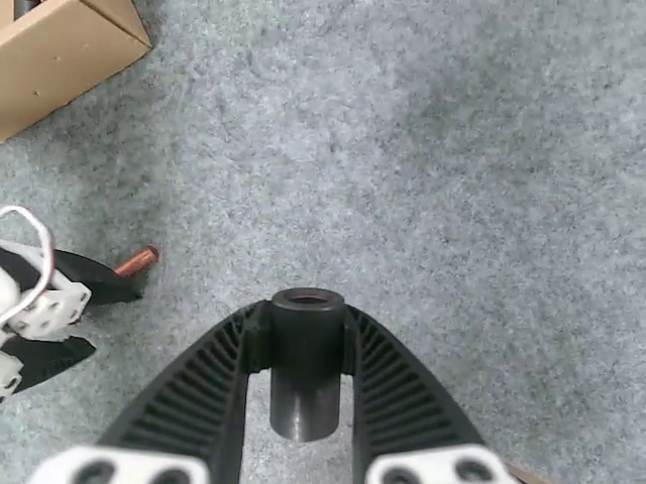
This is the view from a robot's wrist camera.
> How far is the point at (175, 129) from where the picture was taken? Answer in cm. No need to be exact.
27 cm
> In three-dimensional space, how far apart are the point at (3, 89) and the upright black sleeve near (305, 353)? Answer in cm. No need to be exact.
24 cm
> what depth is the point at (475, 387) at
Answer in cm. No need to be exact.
25 cm
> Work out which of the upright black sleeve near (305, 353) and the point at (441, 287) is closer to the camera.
the upright black sleeve near (305, 353)
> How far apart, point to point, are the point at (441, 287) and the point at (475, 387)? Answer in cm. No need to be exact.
6 cm
